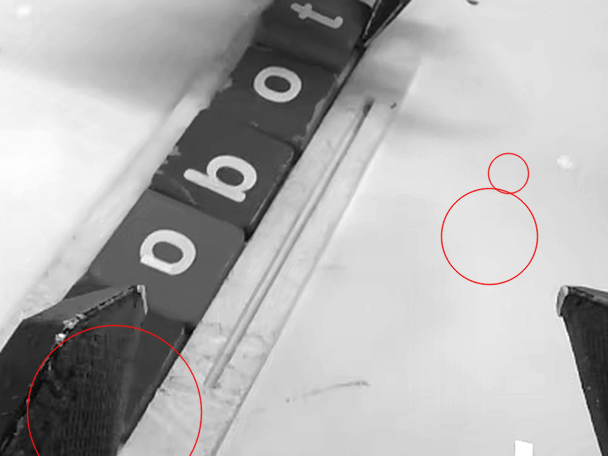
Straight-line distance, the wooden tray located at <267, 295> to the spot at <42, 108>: 90 mm.
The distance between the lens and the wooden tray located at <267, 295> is 158 mm.
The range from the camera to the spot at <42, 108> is 182 mm.
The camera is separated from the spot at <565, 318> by 99 mm.
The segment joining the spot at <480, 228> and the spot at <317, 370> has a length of 65 mm.
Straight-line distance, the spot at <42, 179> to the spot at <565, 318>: 138 mm.
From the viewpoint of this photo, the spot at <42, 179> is 170 mm away.
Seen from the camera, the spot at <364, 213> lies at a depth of 176 mm.
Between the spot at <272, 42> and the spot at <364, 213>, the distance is 67 mm.
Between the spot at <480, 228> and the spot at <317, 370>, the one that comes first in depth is the spot at <317, 370>.
